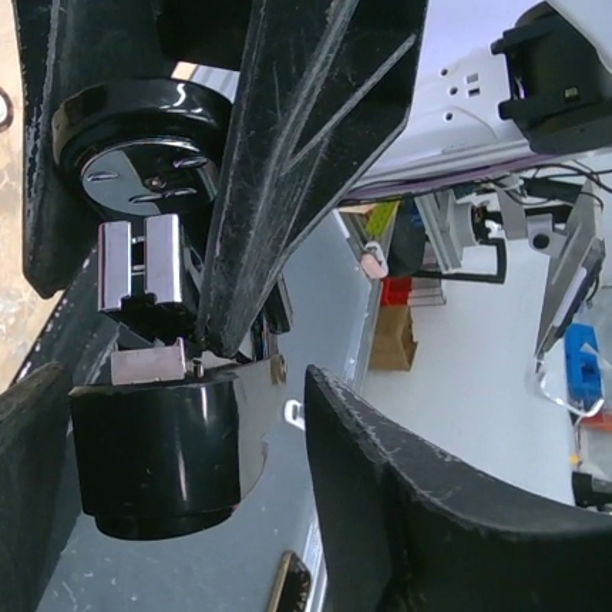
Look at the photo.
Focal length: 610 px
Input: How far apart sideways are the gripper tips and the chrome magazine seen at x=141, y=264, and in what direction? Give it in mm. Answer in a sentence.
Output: The left-right offset of the chrome magazine seen at x=141, y=264 with respect to the end effector is 6 mm left.
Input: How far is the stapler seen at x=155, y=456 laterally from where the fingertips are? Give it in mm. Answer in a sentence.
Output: The side offset from the fingertips to the stapler seen at x=155, y=456 works out to 2 mm left.
